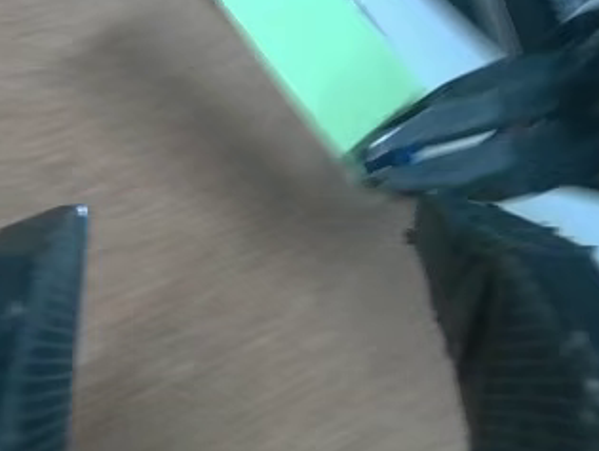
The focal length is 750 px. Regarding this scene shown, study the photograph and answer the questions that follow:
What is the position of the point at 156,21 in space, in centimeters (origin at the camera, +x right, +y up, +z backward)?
(-4.8, 6.9, -24.5)

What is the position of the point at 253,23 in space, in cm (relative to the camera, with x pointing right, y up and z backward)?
(-1.1, 4.8, -17.5)

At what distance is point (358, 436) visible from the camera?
0.183m

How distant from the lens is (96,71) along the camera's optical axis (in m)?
0.203

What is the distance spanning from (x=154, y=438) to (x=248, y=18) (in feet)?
0.317

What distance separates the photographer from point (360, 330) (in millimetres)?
211

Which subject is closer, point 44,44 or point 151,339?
point 151,339

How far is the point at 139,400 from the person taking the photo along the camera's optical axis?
143mm

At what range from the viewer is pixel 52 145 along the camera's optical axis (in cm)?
17.1

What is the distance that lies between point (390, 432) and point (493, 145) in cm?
7.5

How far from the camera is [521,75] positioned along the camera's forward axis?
19.7cm

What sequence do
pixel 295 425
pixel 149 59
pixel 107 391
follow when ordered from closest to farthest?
1. pixel 107 391
2. pixel 295 425
3. pixel 149 59

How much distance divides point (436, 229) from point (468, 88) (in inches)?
3.79

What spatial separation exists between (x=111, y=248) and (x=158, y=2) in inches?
4.88

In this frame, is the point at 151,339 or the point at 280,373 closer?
the point at 151,339

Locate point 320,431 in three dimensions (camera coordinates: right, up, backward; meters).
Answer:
(0.004, -0.046, -0.175)

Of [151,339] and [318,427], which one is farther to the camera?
[318,427]

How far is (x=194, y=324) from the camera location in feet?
0.549

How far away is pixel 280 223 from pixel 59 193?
0.241ft

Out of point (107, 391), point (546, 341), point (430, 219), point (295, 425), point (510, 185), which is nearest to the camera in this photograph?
point (546, 341)

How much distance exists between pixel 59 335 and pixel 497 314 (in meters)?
0.049

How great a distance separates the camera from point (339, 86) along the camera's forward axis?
0.578 ft

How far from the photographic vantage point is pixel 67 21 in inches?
8.23
